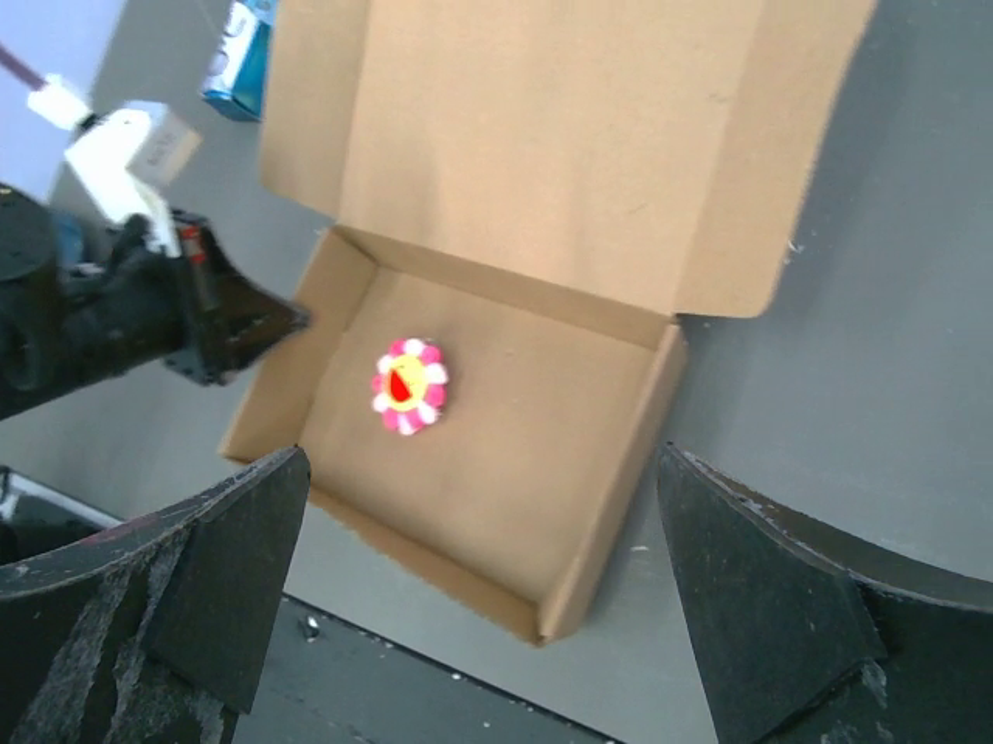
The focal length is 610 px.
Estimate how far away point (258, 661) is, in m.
0.12
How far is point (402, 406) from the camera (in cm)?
42.7
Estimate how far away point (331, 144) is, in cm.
41.1
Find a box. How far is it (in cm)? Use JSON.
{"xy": [550, 177], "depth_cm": 35.3}
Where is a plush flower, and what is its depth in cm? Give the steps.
Pixel: (408, 386)
Edge pixels: (402, 432), (417, 337)
Apparent size = sqrt((417 - 402)^2 + (432 - 337)^2) = 96 px
Actual size ≈ 6.8 cm
Depth = focal length * actual size / apparent size = 610 * 6.8 / 96 = 43.2 cm
